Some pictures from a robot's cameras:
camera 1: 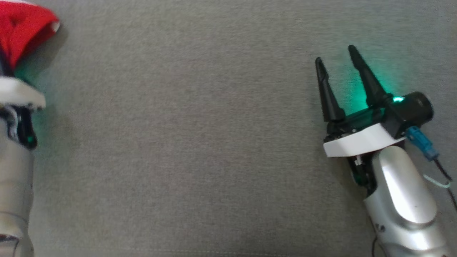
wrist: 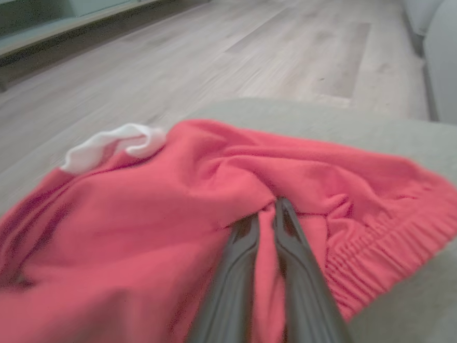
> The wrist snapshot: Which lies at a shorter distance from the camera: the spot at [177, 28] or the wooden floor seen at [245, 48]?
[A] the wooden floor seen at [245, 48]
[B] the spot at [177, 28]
A
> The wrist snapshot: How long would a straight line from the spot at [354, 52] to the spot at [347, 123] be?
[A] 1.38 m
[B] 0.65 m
A
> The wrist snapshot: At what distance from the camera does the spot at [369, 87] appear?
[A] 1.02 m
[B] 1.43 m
A
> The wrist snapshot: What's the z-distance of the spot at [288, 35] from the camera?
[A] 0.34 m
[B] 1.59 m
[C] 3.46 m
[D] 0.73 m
B
